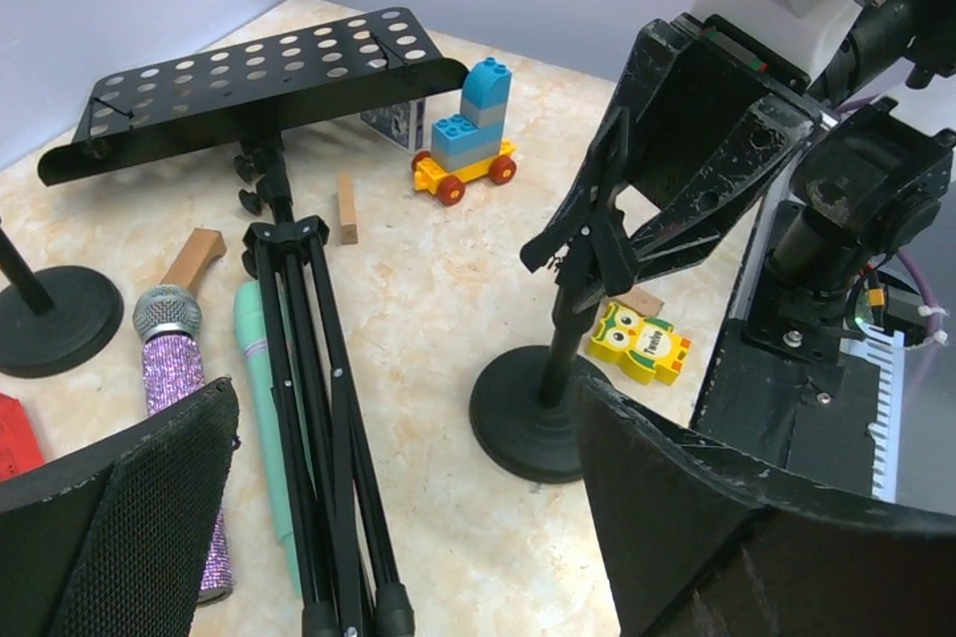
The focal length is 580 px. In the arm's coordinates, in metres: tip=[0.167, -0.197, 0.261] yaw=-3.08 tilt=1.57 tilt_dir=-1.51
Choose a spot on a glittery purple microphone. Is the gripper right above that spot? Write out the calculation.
Glittery purple microphone: pixel (166, 311)
Going straight down, the gripper lands at: (412, 587)
Gap right in the image: about -0.181 m
Gap up in the image: about 0.198 m
Image right, in the arm's axes = (cos(yaw), sin(yaw)) = (cos(-3.08), sin(-3.08)) = (-0.998, -0.062)
Image up, in the arm's axes = (-sin(yaw), cos(yaw)) = (0.062, -0.998)
Move = gap right * image right + gap up * image up = -0.181 * (-0.998, -0.062) + 0.198 * (0.062, -0.998) = (0.193, -0.186) m
Target = tip + move = (0.167, -0.197) + (0.193, -0.186) = (0.360, -0.383) m
Length of the move = sqrt(0.193^2 + (-0.186)^2) = 0.268 m
Lined up (within 0.02 m)? 0.268 >= 0.02, so no
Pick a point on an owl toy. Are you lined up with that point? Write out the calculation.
Owl toy: pixel (636, 341)
Going straight down, the gripper lands at: (412, 587)
Gap right in the image: about 0.177 m
Gap up in the image: about 0.192 m
Image right, in the arm's axes = (cos(yaw), sin(yaw)) = (cos(-3.08), sin(-3.08)) = (-0.998, -0.062)
Image up, in the arm's axes = (-sin(yaw), cos(yaw)) = (0.062, -0.998)
Move = gap right * image right + gap up * image up = 0.177 * (-0.998, -0.062) + 0.192 * (0.062, -0.998) = (-0.165, -0.203) m
Target = tip + move = (0.167, -0.197) + (-0.165, -0.203) = (0.002, -0.400) m
Length of the move = sqrt((-0.165)^2 + (-0.203)^2) = 0.262 m
Lined up (within 0.02 m)? 0.262 >= 0.02, so no
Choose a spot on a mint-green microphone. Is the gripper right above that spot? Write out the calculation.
Mint-green microphone: pixel (248, 301)
Going straight down, the gripper lands at: (412, 587)
Gap right in the image: about -0.121 m
Gap up in the image: about 0.209 m
Image right, in the arm's axes = (cos(yaw), sin(yaw)) = (cos(-3.08), sin(-3.08)) = (-0.998, -0.062)
Image up, in the arm's axes = (-sin(yaw), cos(yaw)) = (0.062, -0.998)
Move = gap right * image right + gap up * image up = -0.121 * (-0.998, -0.062) + 0.209 * (0.062, -0.998) = (0.134, -0.201) m
Target = tip + move = (0.167, -0.197) + (0.134, -0.201) = (0.301, -0.398) m
Length of the move = sqrt(0.134^2 + (-0.201)^2) = 0.242 m
Lined up (within 0.02 m)? 0.242 >= 0.02, so no
